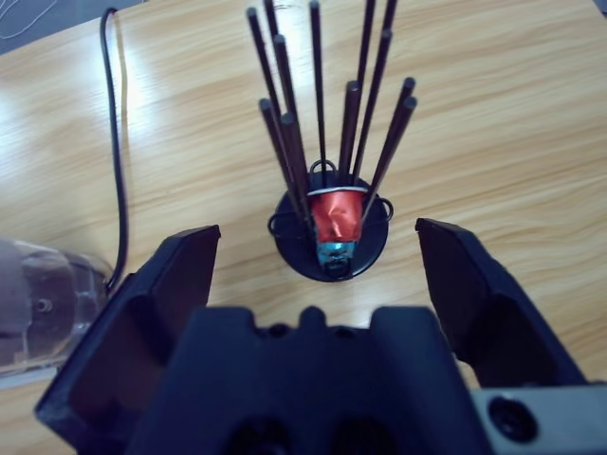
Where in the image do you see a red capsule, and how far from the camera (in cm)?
(334, 213), 17.2 cm

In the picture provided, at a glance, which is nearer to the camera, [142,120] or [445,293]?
[445,293]

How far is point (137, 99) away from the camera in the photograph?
0.32m

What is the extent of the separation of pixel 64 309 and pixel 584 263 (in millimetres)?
445

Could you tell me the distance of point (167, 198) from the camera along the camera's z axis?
11.48 inches

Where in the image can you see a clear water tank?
(38, 303)

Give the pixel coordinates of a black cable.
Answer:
(116,142)

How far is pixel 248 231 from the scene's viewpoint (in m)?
0.28

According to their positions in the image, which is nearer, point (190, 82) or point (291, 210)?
point (291, 210)

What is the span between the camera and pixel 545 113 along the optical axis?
29.1 centimetres

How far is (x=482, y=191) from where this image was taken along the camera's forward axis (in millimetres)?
276

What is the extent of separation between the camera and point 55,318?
0.668 ft

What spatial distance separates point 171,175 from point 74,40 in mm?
247

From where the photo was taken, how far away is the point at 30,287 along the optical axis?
187 millimetres

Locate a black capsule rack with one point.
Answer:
(332,242)

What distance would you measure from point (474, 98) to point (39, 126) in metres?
0.49

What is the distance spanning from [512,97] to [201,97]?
0.34 metres

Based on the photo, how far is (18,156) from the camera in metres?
0.31

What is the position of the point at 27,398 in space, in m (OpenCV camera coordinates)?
(-0.269, 0.150, 0.254)

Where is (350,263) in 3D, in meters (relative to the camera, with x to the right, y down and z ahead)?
(0.035, 0.020, 0.252)

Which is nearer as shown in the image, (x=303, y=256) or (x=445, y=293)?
(x=445, y=293)
